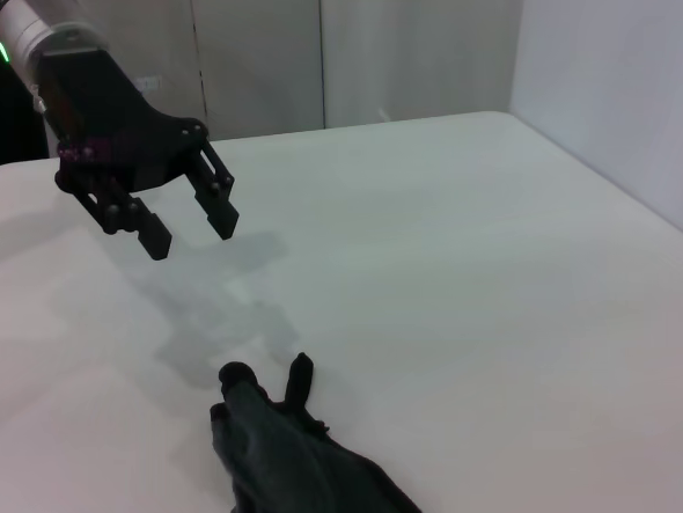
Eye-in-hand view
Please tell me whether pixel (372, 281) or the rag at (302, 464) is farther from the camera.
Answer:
pixel (372, 281)
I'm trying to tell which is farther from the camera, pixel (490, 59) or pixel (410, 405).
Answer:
pixel (490, 59)
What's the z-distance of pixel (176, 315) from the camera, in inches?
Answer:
19.8
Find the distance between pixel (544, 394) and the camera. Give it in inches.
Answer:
17.2
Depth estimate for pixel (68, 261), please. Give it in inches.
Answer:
22.1
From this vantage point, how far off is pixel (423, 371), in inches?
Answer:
17.9
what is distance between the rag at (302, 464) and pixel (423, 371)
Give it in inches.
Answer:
4.7
